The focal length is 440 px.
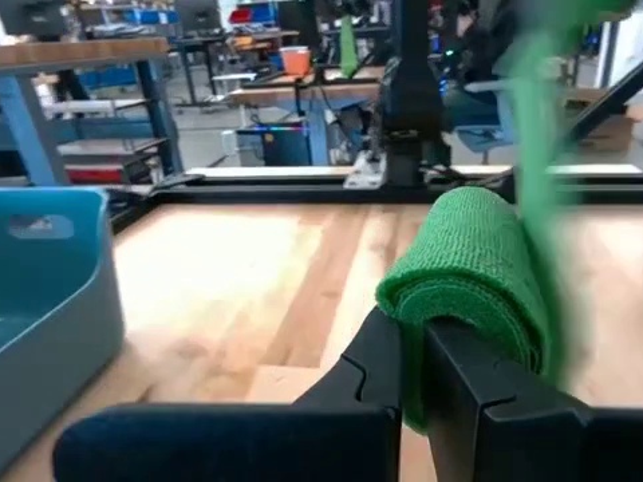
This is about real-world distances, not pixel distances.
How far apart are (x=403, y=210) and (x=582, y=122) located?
243 mm

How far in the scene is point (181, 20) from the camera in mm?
4884

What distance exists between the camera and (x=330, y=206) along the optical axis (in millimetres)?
608

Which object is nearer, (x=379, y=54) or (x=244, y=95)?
(x=244, y=95)

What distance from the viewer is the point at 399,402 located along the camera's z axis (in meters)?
0.059

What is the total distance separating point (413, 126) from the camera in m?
0.542

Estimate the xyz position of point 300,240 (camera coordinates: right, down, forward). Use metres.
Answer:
(-0.023, -0.001, 0.519)

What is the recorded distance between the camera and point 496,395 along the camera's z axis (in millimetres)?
58

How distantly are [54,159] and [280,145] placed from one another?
1.275 m

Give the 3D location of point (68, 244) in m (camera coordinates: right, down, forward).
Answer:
(-0.206, 0.003, 0.377)

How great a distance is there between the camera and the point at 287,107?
2.089 metres

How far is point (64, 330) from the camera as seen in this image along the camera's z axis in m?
0.292

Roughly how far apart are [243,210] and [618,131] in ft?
11.326

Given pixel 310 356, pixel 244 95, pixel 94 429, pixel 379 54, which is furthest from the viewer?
pixel 379 54

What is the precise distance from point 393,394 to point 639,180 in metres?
0.643

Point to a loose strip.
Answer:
(540, 121)

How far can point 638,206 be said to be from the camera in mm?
511

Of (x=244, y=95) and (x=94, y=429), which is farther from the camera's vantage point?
(x=244, y=95)
